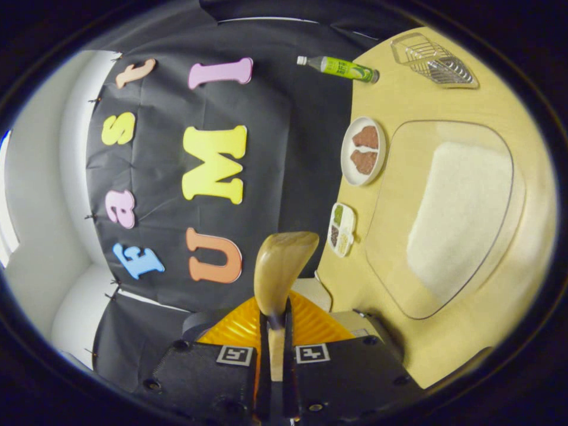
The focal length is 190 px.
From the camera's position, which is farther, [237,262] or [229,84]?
[237,262]

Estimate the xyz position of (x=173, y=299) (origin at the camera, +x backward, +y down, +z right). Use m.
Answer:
(-0.867, 0.571, -0.631)

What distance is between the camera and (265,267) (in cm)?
8.9

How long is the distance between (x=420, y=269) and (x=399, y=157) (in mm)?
260

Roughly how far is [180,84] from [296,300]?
0.96 metres

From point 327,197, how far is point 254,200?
0.30 metres

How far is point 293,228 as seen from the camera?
80.2 cm

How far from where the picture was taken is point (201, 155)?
2.332 ft

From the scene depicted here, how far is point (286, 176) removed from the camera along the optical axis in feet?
2.43

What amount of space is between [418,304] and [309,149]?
2.216 feet

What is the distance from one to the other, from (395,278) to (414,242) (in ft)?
0.32

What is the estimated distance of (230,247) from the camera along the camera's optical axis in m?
0.82

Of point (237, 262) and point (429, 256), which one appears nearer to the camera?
point (429, 256)

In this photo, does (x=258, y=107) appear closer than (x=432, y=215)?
No

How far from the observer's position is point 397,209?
14.04 inches

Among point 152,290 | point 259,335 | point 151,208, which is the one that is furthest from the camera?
point 152,290

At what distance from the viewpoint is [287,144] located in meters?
0.70

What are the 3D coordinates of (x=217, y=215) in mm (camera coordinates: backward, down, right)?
(-785, 12, -284)

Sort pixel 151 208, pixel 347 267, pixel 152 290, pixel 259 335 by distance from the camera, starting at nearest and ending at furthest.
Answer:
pixel 259 335, pixel 347 267, pixel 151 208, pixel 152 290

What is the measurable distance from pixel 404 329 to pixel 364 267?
0.24m

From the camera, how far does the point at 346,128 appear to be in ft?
2.24

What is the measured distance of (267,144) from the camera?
2.304 ft

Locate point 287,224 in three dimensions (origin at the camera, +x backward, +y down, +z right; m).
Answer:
(-0.796, 0.054, 0.016)
